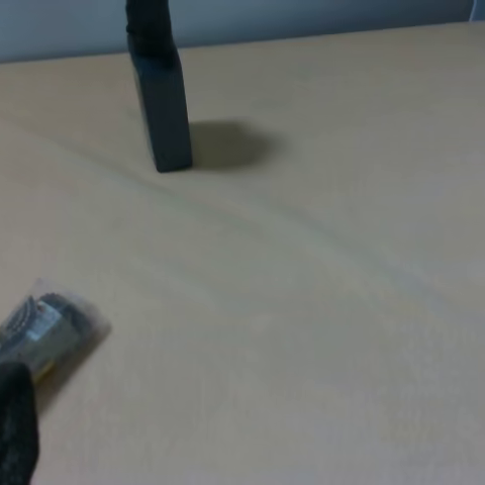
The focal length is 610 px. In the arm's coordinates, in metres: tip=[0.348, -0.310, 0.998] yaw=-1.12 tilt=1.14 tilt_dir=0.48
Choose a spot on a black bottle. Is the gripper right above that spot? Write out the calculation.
Black bottle: at (160, 91)
Going straight down, the gripper lands: below the picture
Error right in the picture ~ -0.073 m
Error up in the picture ~ 0.352 m
Picture right, in the arm's axes = (cos(yaw), sin(yaw)) = (cos(-1.12), sin(-1.12)) = (0.436, -0.900)
Picture up, in the arm's axes = (-sin(yaw), cos(yaw)) = (0.900, 0.436)
Move = error right * picture right + error up * picture up = -0.073 * (0.436, -0.900) + 0.352 * (0.900, 0.436) = (0.285, 0.219) m
Goal = tip + move = (0.348, -0.310) + (0.285, 0.219) = (0.633, -0.091) m
Length of the move = sqrt(0.285**2 + 0.219**2) = 0.359 m
Lined up (within 0.02 m)? 0.359 >= 0.02, so no
